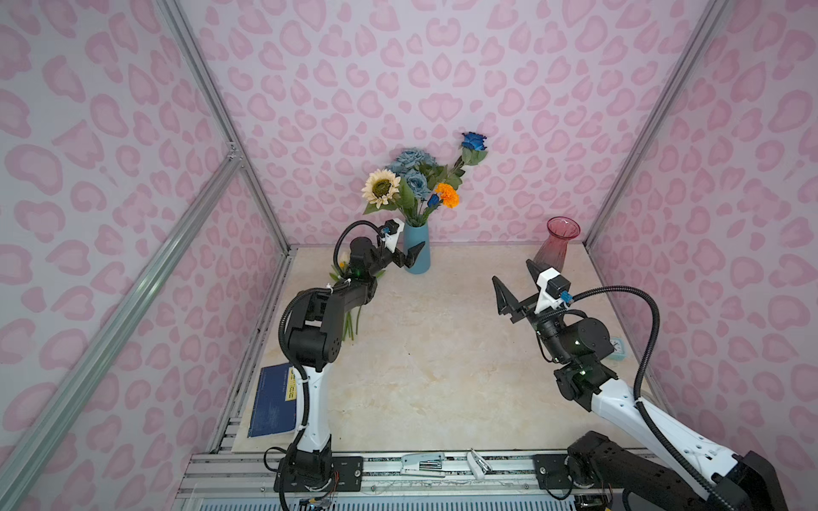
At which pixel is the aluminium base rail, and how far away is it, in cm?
(487, 482), 73.9 cm
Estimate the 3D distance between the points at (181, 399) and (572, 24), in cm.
127.0
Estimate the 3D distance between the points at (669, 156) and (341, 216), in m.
1.018
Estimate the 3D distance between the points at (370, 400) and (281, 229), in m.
0.717
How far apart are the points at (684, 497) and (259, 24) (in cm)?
121.1
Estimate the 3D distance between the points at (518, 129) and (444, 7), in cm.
36.1
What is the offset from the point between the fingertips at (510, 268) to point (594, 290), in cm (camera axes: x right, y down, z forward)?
9.7, 3.8, -14.8
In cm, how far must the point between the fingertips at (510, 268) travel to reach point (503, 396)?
40.1
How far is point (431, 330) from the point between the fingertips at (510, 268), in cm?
40.5
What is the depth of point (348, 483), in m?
0.729
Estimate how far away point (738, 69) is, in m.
0.688
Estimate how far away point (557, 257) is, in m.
1.035
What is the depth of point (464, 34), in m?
0.764
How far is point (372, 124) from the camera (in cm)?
91.6
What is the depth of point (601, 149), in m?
0.980
